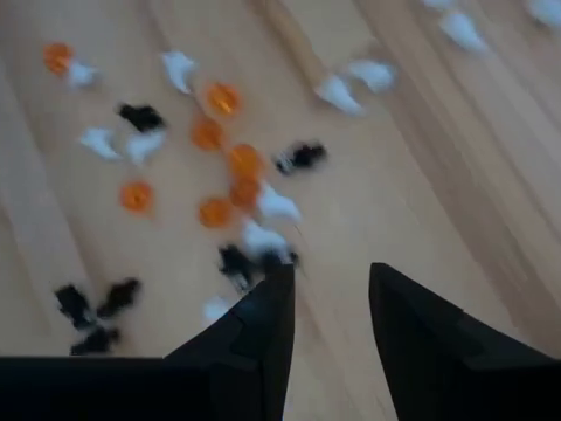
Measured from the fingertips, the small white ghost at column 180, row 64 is 24.1 cm away.
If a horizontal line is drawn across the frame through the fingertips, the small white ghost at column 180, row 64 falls above it.
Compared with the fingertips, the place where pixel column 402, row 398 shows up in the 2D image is lower.
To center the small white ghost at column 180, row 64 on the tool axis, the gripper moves 9.8 cm to the left and 5.9 cm up.
